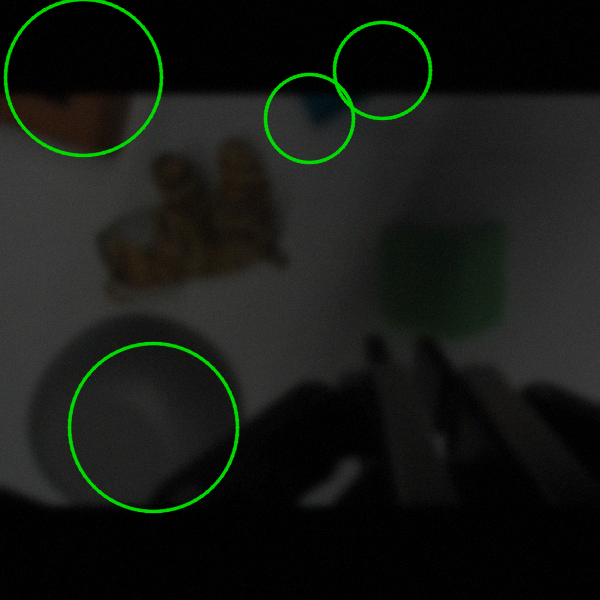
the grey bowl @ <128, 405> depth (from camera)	30 centimetres.
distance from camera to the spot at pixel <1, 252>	34 centimetres.
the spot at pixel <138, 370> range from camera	30 centimetres.
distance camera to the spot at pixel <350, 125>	30 centimetres.
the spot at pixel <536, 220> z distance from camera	30 centimetres.
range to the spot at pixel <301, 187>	31 centimetres.
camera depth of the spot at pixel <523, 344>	32 centimetres.
